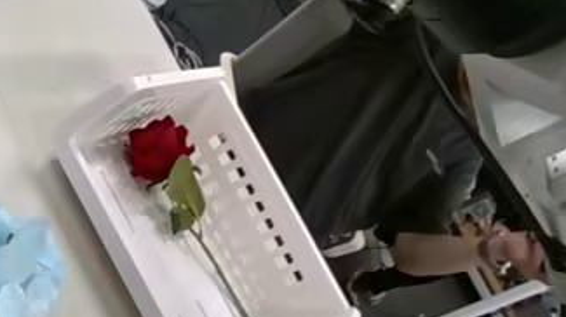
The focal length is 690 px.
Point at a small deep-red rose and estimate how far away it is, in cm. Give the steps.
Position in the image: (150, 154)
Edges: (132, 172), (178, 126)
Apparent size = √((178 - 132)² + (172 - 126)²) = 65 px
Real size ≈ 7.3 cm
Depth = focal length × real size / apparent size = 690 × 7.3 / 65 = 77.5 cm
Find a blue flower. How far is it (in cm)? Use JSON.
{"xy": [20, 274], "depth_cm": 44.0}
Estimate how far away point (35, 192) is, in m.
0.654
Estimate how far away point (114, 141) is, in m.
0.782
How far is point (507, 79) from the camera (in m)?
0.328
